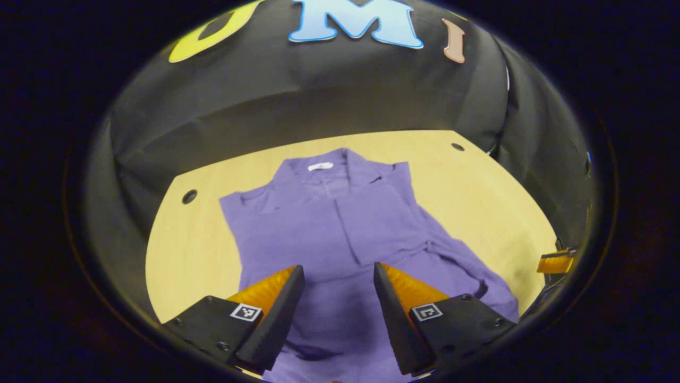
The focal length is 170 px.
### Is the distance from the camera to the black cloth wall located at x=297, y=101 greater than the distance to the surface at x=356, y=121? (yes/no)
No

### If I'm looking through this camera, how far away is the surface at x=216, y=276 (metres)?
Roughly 0.176 metres

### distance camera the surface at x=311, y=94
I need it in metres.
Roughly 0.377 metres

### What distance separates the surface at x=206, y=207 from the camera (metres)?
Roughly 0.288 metres

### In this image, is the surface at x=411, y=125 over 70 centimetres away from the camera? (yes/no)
No

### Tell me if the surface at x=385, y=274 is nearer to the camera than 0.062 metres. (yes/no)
No

